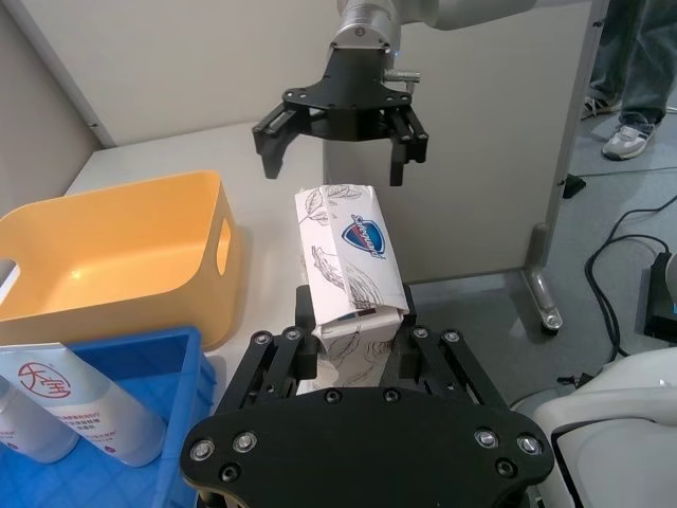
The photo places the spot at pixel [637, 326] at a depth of one hundred twenty centimetres.
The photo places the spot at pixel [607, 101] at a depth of one hundred ninety centimetres.
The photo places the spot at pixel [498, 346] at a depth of one hundred twenty-one centimetres.
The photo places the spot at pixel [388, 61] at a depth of thirty-three centimetres.
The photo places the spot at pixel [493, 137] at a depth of ninety-two centimetres.
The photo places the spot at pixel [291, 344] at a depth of fifteen centimetres.
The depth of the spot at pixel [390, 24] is thirty-five centimetres.
